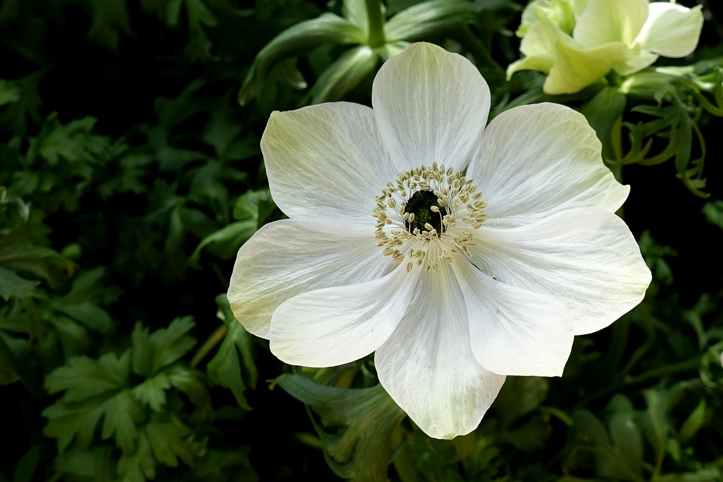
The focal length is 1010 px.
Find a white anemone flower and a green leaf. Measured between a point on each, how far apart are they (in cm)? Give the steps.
White anemone flower: at (436, 240), depth ≈ 19.4 cm
Green leaf: at (298, 46), depth ≈ 22.8 cm
Offset across the image ≈ 5.3 cm
Depth offset = 22.8 − 19.4 = 3.4 cm
Distance = √(offset across the image² + depth offset²) = √(5.3² + 3.4²) = 6.3 cm
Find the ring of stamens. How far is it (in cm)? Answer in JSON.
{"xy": [441, 204], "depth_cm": 19.2}
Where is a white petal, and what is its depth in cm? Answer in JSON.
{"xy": [570, 263], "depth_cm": 18.3}
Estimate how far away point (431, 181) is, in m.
0.20
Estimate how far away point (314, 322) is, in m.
0.18
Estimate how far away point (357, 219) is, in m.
0.20
